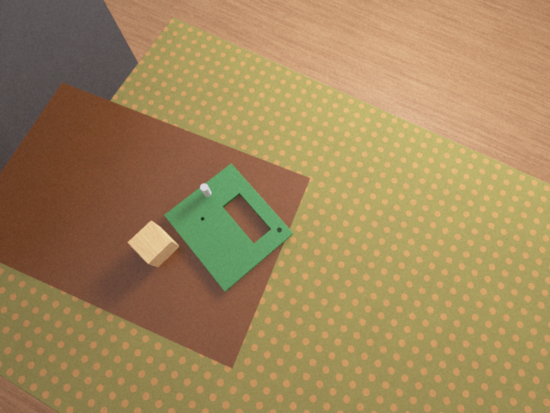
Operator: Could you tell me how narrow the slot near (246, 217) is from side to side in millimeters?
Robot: 36 millimetres.
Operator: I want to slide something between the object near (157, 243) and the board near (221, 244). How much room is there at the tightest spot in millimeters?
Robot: 12 millimetres.
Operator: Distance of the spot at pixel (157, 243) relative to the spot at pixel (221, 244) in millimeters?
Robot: 95 millimetres.
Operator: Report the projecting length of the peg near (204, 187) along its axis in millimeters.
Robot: 31 millimetres.
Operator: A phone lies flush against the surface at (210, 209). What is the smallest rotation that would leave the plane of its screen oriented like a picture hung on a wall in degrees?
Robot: 90°.
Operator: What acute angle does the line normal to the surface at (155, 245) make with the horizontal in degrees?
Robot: 90°.
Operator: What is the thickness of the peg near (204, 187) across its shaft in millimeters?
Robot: 12 millimetres.
